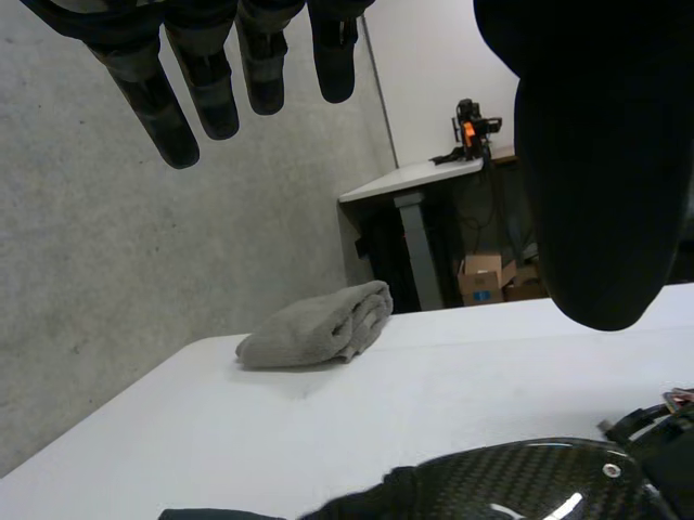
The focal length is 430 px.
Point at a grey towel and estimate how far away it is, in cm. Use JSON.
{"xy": [320, 325], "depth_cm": 59.6}
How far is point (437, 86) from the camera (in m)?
2.46
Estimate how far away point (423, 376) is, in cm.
52.3
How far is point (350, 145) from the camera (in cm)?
205.0
